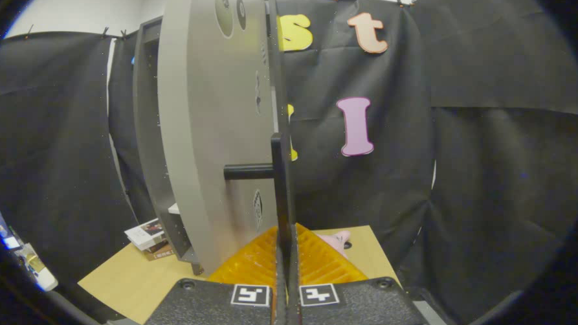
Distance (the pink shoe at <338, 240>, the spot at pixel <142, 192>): 40.8 in
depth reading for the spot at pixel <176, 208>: 21.5 in
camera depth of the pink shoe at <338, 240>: 29.1 in
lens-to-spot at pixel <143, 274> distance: 21.0 in
